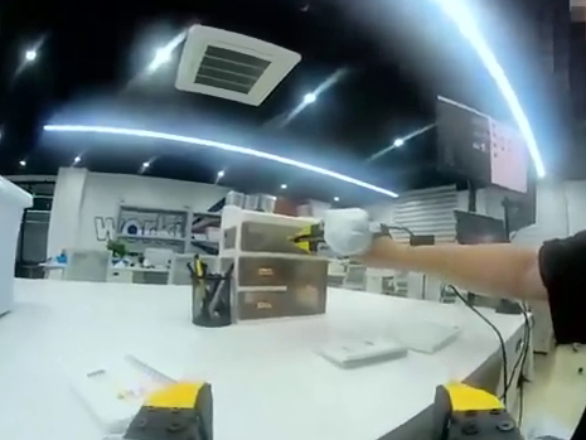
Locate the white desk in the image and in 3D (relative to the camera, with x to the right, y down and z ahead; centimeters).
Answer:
[280, 382], at (-1.7, 17.0, 24.3)

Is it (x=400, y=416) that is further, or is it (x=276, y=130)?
(x=276, y=130)

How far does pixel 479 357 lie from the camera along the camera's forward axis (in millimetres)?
276

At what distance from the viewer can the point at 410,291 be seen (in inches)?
178.13

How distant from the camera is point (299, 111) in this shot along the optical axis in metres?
3.233

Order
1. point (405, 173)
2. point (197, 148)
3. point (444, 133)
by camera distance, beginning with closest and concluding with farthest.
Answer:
point (444, 133) → point (197, 148) → point (405, 173)

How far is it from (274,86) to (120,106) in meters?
2.199

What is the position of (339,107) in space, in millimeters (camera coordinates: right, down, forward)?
(540, -1422, 3093)

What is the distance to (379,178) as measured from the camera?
507.9cm

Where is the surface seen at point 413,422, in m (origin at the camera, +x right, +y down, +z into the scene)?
(0.100, 0.170, 0.159)

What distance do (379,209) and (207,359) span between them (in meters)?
5.819

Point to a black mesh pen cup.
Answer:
[214,298]

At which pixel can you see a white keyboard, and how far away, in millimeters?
[359,351], 316 millimeters

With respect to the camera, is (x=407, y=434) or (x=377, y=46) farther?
(x=377, y=46)

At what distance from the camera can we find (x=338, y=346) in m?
0.349

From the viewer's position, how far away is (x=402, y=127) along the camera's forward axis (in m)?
3.317

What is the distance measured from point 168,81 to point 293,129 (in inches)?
73.86

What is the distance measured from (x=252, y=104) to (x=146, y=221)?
3.448 meters

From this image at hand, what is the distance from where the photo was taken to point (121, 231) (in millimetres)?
4454

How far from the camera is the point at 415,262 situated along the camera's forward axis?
1.400 feet
